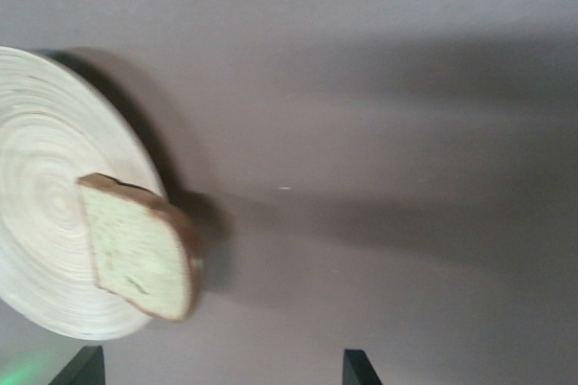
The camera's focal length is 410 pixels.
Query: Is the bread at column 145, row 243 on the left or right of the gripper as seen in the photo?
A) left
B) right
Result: A)
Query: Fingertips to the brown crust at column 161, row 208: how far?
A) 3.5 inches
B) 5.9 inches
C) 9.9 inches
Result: B)
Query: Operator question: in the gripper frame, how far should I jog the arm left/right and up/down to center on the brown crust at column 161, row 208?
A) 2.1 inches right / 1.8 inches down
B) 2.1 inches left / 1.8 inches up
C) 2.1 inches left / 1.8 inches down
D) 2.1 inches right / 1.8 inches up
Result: B)
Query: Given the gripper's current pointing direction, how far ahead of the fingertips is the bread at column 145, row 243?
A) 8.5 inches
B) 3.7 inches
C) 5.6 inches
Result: C)
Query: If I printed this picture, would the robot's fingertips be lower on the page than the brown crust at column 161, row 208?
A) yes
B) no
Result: A)
